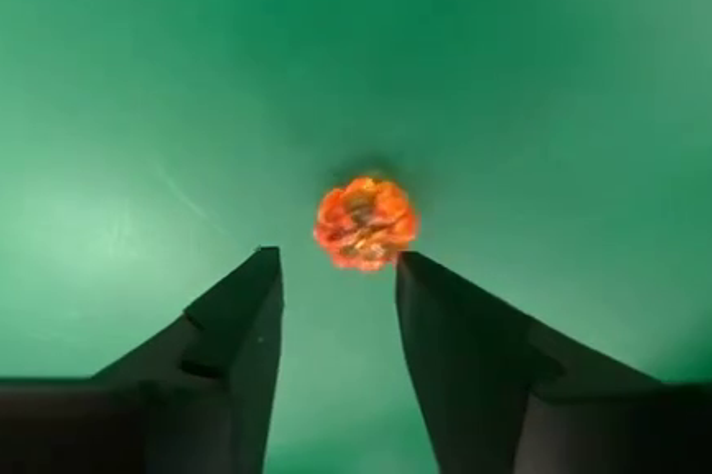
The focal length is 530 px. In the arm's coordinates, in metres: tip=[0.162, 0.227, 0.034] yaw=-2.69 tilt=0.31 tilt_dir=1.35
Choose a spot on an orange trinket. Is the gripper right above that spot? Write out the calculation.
Orange trinket: at (365, 222)
Spot straight below the gripper: (344, 262)
Offset right in the image ≈ 0.003 m
Offset up in the image ≈ 0.009 m
Image right, in the arm's axes = (cos(yaw), sin(yaw)) = (cos(-2.69), sin(-2.69)) = (-0.900, -0.436)
Image up, in the arm's axes = (-sin(yaw), cos(yaw)) = (0.436, -0.900)
Move = offset right · image right + offset up · image up = 0.003 · (-0.900, -0.436) + 0.009 · (0.436, -0.900) = (0.001, -0.009) m
Goal = tip + move = (0.162, 0.227) + (0.001, -0.009) = (0.163, 0.218) m
Length of the move = √(0.001² + (-0.009)²) = 0.009 m
Lined up (within 0.02 m)? 0.009 < 0.02, so yes
